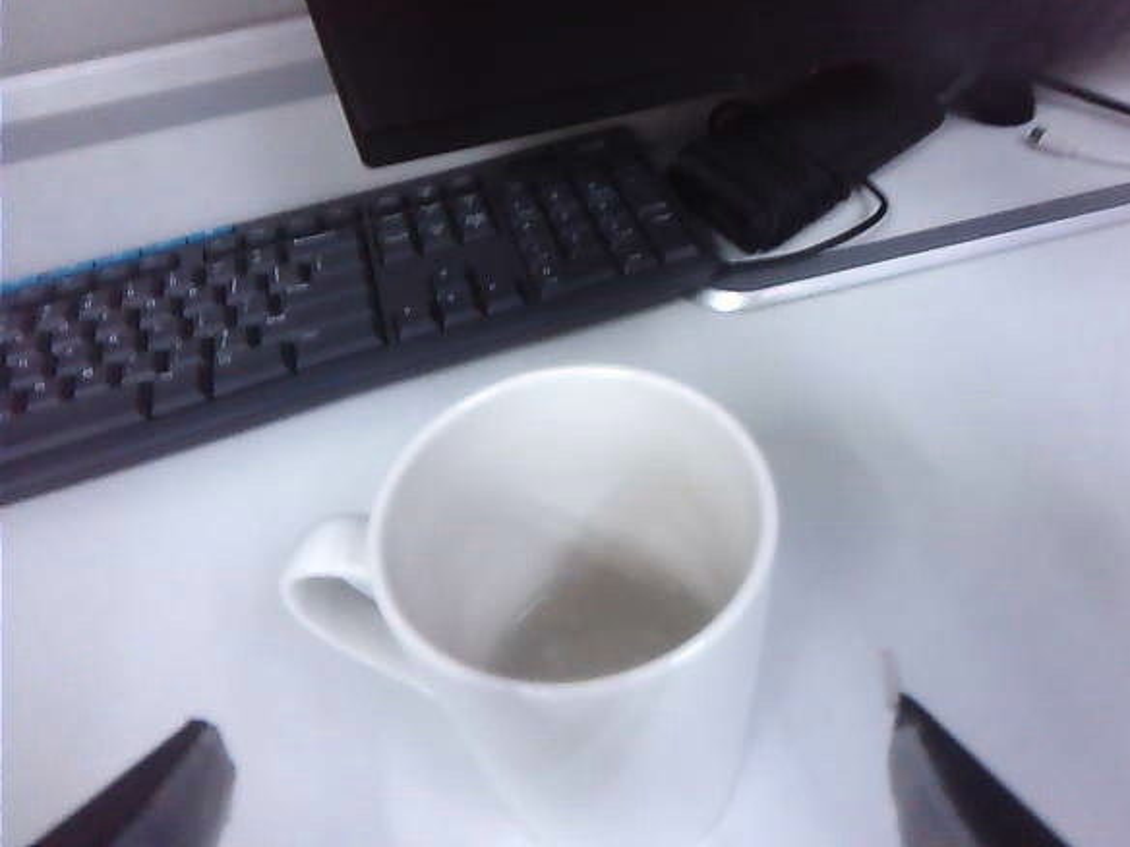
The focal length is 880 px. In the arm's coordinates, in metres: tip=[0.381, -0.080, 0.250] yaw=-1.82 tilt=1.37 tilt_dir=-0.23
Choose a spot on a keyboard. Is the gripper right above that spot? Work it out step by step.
Keyboard: at (293, 296)
Going straight down, the gripper lands: below the picture
Error right in the picture ≈ -0.161 m
Error up in the picture ≈ 0.279 m
Picture right, in the arm's axes = (cos(yaw), sin(yaw)) = (cos(-1.82), sin(-1.82)) = (-0.247, -0.969)
Picture up, in the arm's axes = (-sin(yaw), cos(yaw)) = (0.969, -0.247)
Move = error right × picture right + error up × picture up = -0.161 × (-0.247, -0.969) + 0.279 × (0.969, -0.247) = (0.310, 0.087) m
Goal = tip + move = (0.381, -0.080) + (0.310, 0.087) = (0.691, 0.007) m
Length of the move = √(0.310² + 0.087²) = 0.322 m
Lined up (within 0.02 m)? 0.322 ≥ 0.02, so no
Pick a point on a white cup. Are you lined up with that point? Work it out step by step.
White cup: at (583, 596)
Going straight down, the gripper lands: below the picture
Error right in the picture ≈ -0.021 m
Error up in the picture ≈ 0.118 m
Picture right, in the arm's axes = (cos(yaw), sin(yaw)) = (cos(-1.82), sin(-1.82)) = (-0.247, -0.969)
Picture up, in the arm's axes = (-sin(yaw), cos(yaw)) = (0.969, -0.247)
Move = error right × picture right + error up × picture up = -0.021 × (-0.247, -0.969) + 0.118 × (0.969, -0.247) = (0.120, -0.009) m
Goal = tip + move = (0.381, -0.080) + (0.120, -0.009) = (0.501, -0.089) m
Length of the move = √(0.120² + (-0.009)²) = 0.120 m
Lined up (within 0.02 m)? 0.120 ≥ 0.02, so no
